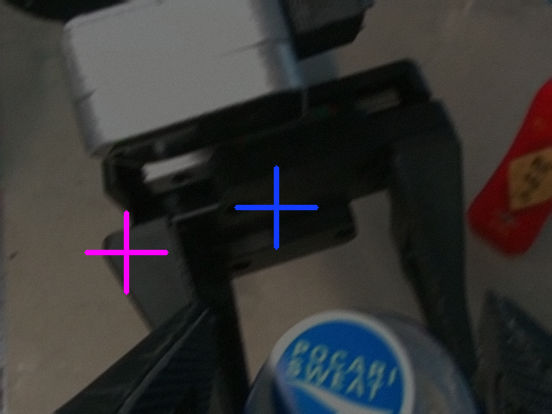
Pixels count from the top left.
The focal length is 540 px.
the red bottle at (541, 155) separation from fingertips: 32.9 cm
